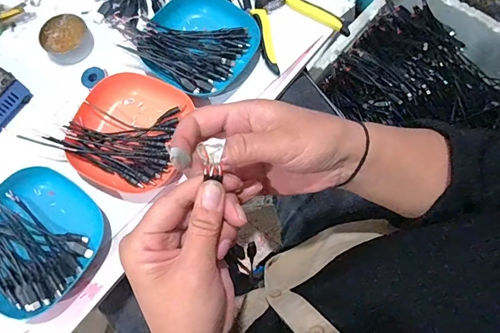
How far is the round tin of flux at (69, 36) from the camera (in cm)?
50.4
